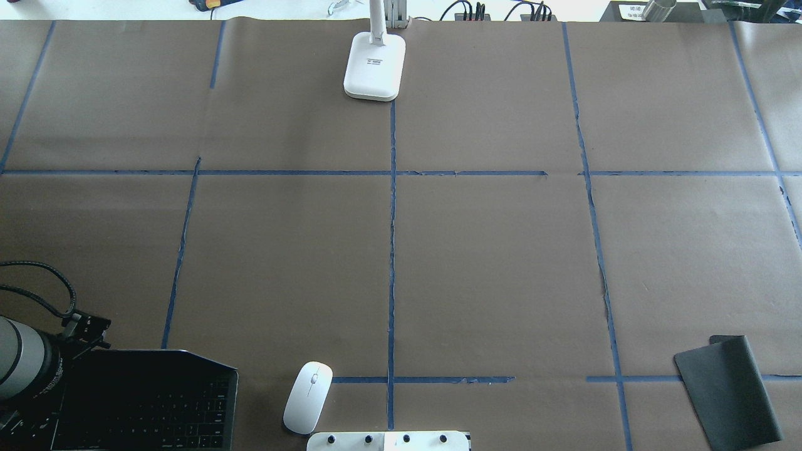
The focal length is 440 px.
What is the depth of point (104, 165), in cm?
89.4
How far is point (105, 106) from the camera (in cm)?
94.1
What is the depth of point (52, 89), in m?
0.96
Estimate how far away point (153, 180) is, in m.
0.89
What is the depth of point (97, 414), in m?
0.72
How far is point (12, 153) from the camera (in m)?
0.90
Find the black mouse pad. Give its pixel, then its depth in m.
(725, 389), 0.755 m
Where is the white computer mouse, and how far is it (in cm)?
(312, 384), 72.9 cm
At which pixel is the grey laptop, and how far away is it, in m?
(112, 400), 0.731 m
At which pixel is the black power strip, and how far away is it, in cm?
(480, 13), 111.2 cm
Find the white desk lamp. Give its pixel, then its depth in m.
(373, 71), 0.957 m
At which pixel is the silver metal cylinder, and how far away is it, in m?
(657, 10), 1.078 m
